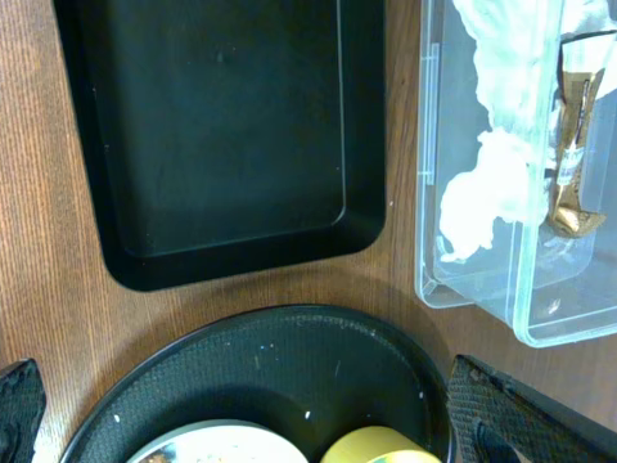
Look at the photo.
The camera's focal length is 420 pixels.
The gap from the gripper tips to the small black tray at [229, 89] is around 23 centimetres.
